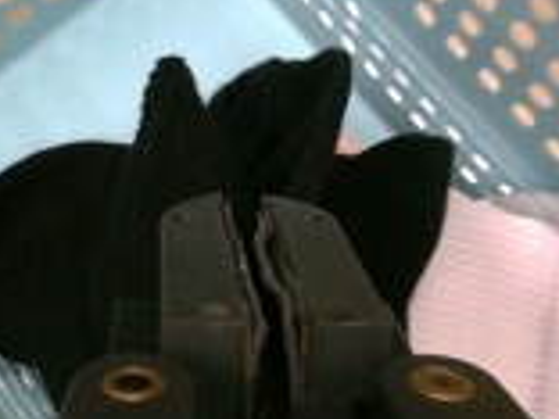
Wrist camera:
d(the surface at [5, 349], the surface at [66, 302]): 2.5 cm
distance from camera to the surface at [492, 66]: 24.7 cm
the surface at [87, 41] depth (from camera): 28.2 cm
sensor-to-surface at [202, 41] distance: 28.2 cm
